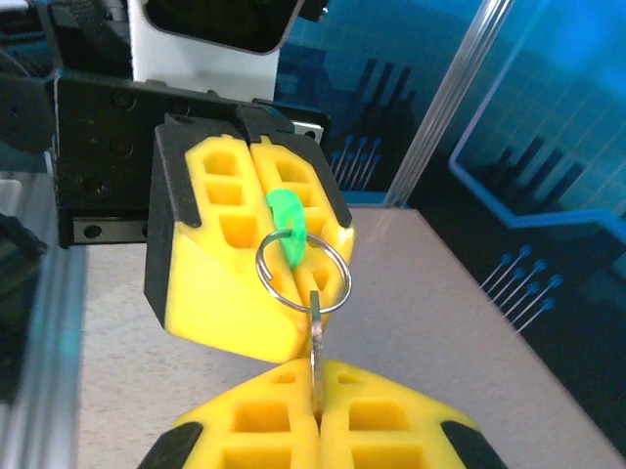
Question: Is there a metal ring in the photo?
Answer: Yes, a thin metal ring is in view.

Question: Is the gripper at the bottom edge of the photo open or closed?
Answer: Closed, or nearly so.

Question: What's the depth of the spot at pixel (49, 426) in this frame in meters? Round it.
Answer: About 0.38 m.

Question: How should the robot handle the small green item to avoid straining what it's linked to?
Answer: Move it gently and keep both grippers coordinated, since it is linked by the ring to the piece held in the other gripper.

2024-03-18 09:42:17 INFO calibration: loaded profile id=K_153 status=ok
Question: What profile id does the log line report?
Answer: The log line reports profile id K_153.

